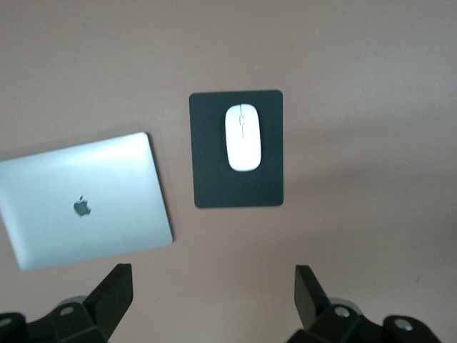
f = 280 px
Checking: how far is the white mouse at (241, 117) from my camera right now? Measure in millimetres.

469 mm.

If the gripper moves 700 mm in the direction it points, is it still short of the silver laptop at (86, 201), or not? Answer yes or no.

No.

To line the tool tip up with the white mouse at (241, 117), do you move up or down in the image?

Up.

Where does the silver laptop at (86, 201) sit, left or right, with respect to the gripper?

Left.

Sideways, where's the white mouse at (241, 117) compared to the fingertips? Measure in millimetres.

28 mm to the right.

